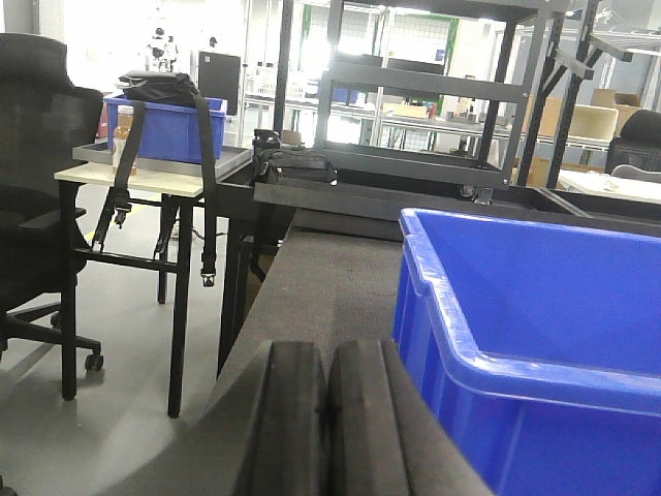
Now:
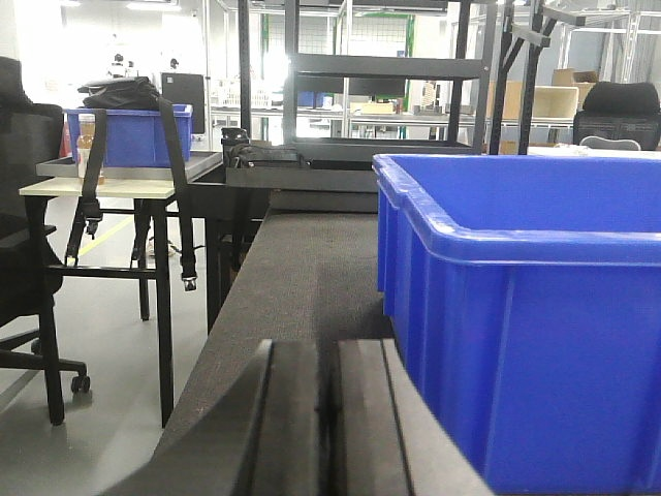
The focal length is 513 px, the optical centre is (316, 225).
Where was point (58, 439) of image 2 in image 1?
[68, 415]
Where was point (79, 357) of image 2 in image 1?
[95, 334]
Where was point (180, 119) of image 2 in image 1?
[215, 118]
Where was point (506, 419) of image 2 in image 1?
out of view
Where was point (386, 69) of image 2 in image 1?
[422, 85]
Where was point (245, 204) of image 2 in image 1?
[270, 208]
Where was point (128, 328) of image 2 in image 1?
[144, 309]
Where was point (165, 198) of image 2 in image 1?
[193, 197]
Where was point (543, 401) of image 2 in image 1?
out of view
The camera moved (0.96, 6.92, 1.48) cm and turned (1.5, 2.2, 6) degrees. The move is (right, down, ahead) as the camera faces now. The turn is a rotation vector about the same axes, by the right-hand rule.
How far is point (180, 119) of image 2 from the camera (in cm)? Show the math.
Match in image 1: (215, 118)
Lens distortion: small
Without the rotation = (215, 118) rotated by (-1.5, -2.2, -6) degrees = (185, 143)
Parallax in y = 143 - 119 = 24 px
Pixels from centre = 143 - 225 = -82 px
Depth = (focal length * move down - pixels from centre * move ahead) / parallax = (513 * 6.92 - (-82) * 1.48) / 24 = (3549.96 - (-121.36)) / 24 = 3671.32 / 24 = 153.0 cm
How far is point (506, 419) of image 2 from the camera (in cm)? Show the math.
Match in image 1: out of view, so can't triangulate
Depth by eye ≈ 30.6 cm
